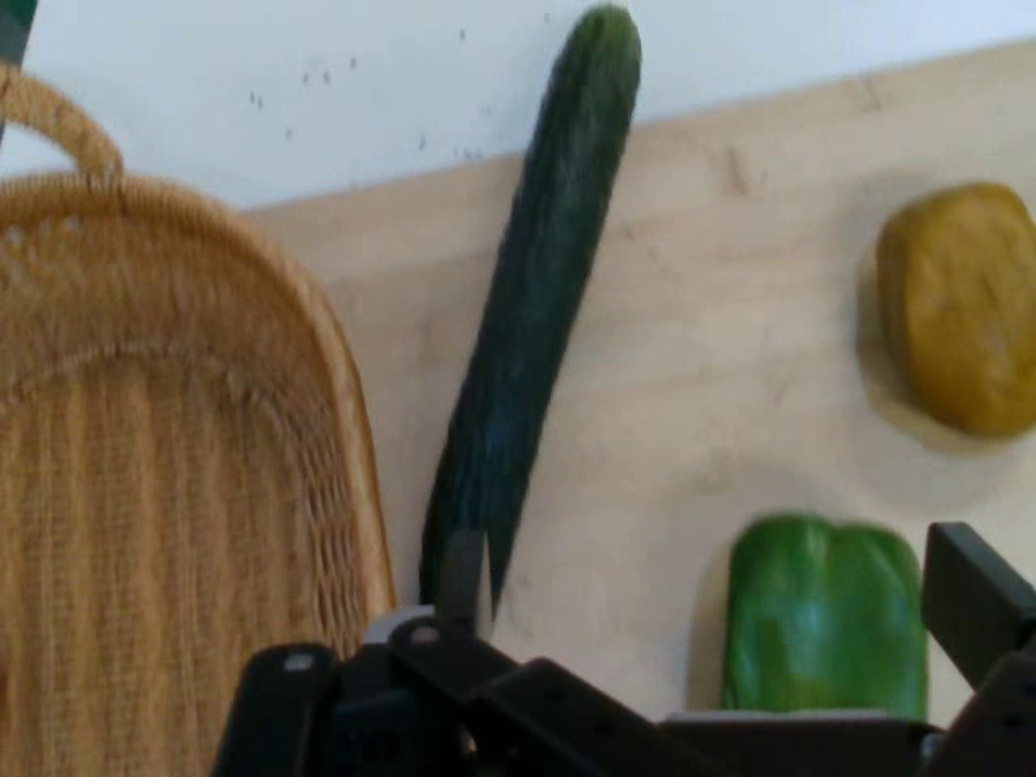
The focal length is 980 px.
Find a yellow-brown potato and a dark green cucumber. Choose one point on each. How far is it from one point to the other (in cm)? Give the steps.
Yellow-brown potato: pixel (960, 308), depth ≈ 35.2 cm
Dark green cucumber: pixel (536, 324), depth ≈ 38.9 cm
Gap across the image ≈ 15.0 cm
Depth gap = 38.9 − 35.2 = 3.7 cm
Total distance = √(gap across the image² + depth gap²) = √(15.0² + 3.7²) = 15.4 cm
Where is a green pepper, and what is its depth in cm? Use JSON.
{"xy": [823, 617], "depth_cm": 33.1}
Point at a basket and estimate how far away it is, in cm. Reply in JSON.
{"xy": [162, 486], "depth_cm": 42.2}
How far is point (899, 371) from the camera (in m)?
0.39
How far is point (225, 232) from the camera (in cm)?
37.6
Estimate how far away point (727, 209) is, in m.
0.43
